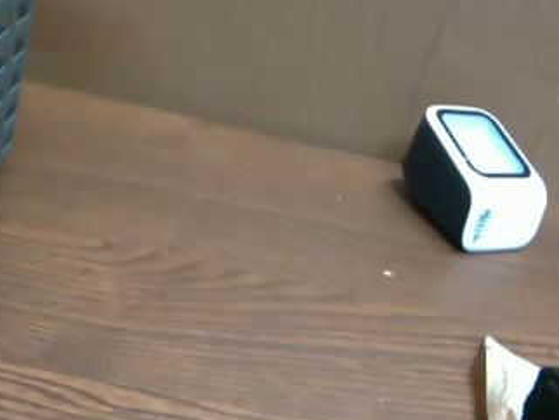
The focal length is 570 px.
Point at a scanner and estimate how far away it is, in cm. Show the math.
Location: (476, 176)
Edge pixels: (419, 123), (529, 241)
Size in the image = sqrt((529 - 419)^2 + (241 - 123)^2) = 161 px
Actual size ≈ 14.3 cm
Depth = focal length * actual size / size in the image = 570 * 14.3 / 161 = 50.6 cm
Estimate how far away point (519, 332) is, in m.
0.406
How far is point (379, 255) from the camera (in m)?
0.457
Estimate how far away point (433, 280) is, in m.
0.441
